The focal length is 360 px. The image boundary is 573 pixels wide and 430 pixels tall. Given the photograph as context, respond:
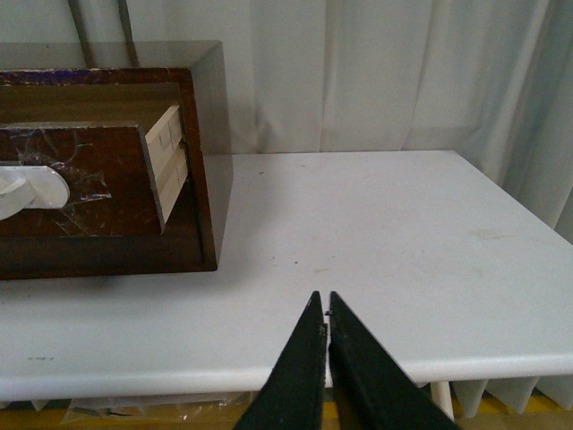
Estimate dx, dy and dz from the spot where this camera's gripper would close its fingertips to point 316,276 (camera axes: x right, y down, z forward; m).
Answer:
(0.025, 0.040, 0.293)

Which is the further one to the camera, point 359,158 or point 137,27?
point 359,158

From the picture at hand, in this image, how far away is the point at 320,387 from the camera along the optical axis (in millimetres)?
70

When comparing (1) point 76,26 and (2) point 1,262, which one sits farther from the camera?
(1) point 76,26

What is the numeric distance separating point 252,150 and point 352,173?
19.8cm

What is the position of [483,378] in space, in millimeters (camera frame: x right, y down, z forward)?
(170, 138, 305)

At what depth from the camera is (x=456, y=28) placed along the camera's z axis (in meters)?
0.577

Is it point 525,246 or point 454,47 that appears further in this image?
point 454,47

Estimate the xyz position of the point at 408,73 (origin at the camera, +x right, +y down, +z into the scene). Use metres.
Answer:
(0.210, -0.251, 0.611)

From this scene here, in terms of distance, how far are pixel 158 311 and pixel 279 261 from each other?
142mm

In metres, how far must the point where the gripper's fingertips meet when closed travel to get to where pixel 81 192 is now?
0.191

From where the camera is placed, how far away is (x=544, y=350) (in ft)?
1.017

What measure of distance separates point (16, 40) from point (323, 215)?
1.758ft

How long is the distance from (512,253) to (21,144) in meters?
0.492

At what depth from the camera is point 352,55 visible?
590 millimetres

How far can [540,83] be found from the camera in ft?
1.992

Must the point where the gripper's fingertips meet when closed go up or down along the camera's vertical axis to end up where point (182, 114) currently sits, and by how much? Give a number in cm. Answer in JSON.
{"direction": "up", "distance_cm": 11.1}

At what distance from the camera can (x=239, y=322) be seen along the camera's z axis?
33.5cm

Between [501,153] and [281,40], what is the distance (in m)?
0.458

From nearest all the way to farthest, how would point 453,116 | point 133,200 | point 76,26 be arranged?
point 133,200 < point 76,26 < point 453,116

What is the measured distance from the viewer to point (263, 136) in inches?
26.23

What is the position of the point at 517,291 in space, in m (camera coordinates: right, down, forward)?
(0.244, 0.076, 0.372)

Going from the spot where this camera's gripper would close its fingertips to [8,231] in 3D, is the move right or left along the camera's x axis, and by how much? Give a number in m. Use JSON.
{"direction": "left", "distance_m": 0.195}

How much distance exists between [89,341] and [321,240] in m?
0.272

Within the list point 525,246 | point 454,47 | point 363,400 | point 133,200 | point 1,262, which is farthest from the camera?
point 454,47

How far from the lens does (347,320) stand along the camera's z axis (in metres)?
0.085

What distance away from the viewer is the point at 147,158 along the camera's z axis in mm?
222
